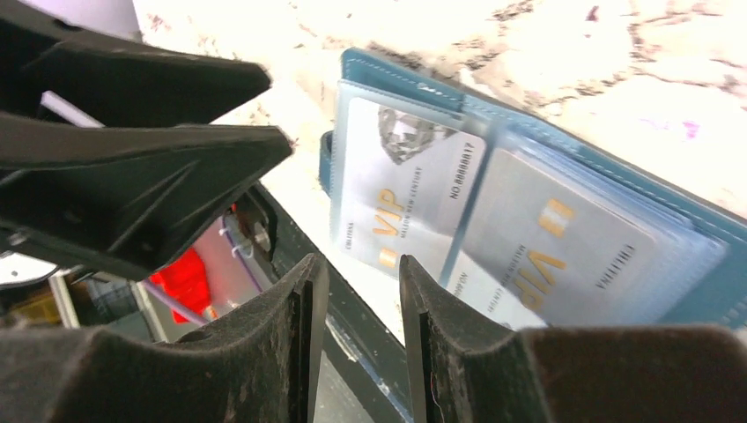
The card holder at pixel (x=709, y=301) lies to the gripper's right.
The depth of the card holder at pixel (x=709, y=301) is 101 millimeters.
